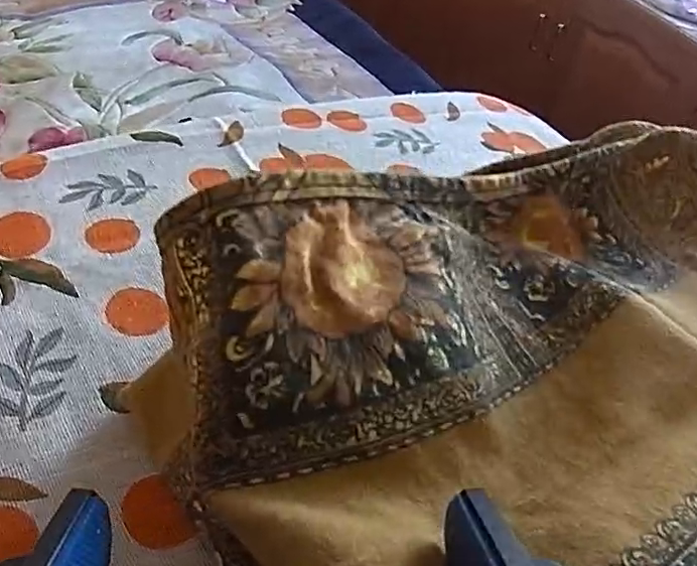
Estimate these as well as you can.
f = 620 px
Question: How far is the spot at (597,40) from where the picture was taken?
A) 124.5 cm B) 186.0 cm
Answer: A) 124.5 cm

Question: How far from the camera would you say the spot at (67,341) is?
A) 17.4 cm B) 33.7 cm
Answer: A) 17.4 cm

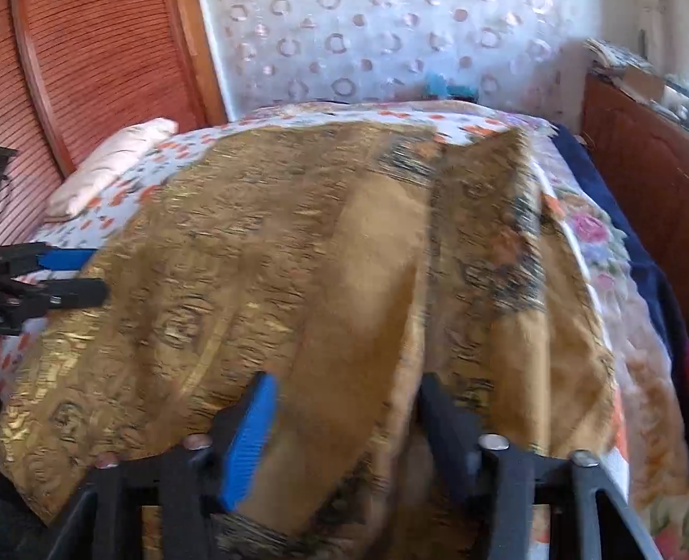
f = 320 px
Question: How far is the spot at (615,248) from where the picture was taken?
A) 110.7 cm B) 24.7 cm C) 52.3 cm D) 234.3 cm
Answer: C) 52.3 cm

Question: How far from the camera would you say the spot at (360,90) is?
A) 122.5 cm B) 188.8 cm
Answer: B) 188.8 cm

